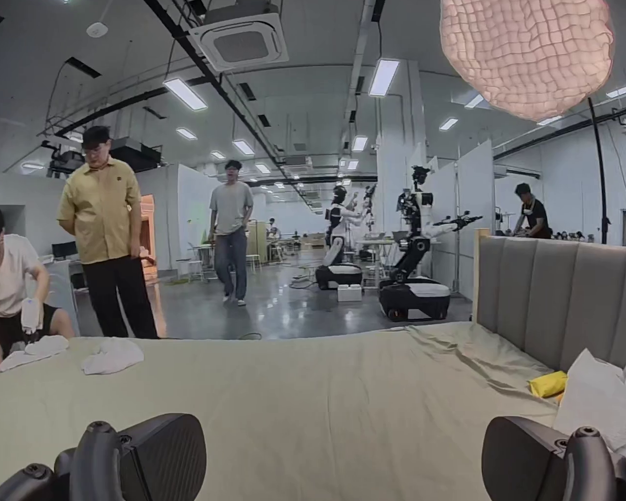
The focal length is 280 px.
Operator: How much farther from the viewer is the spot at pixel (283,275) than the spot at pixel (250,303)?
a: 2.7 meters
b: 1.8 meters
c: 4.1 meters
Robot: b
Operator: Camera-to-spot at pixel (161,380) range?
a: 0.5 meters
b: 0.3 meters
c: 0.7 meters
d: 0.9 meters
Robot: c
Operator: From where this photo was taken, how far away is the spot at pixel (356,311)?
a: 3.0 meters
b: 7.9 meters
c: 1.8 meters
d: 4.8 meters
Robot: a
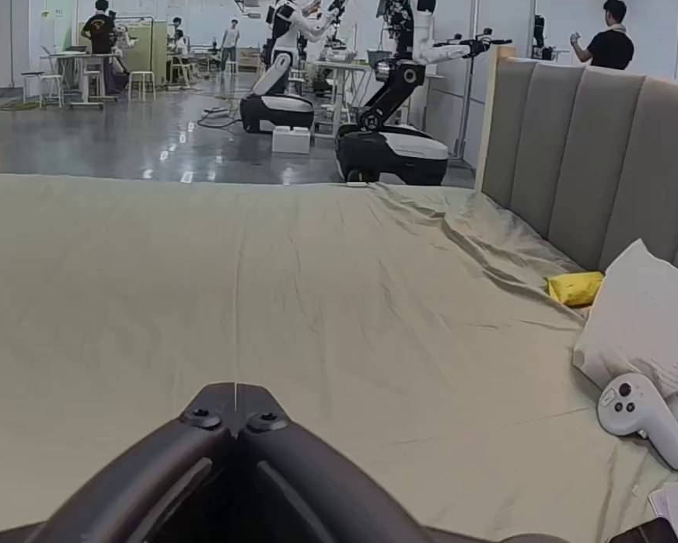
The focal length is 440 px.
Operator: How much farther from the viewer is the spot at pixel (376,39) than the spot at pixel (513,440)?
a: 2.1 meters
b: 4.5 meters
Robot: b
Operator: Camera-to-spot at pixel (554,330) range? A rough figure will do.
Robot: 0.6 meters
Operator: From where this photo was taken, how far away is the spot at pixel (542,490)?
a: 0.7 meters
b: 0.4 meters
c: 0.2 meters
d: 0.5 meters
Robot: b
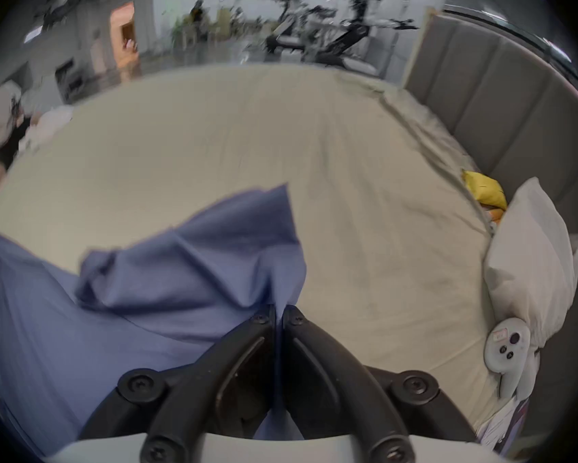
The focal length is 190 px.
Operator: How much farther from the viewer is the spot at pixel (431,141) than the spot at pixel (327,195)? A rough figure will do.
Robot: 0.1 meters
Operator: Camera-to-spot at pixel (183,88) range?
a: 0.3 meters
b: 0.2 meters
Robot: a
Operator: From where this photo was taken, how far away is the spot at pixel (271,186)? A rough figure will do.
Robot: 0.2 meters
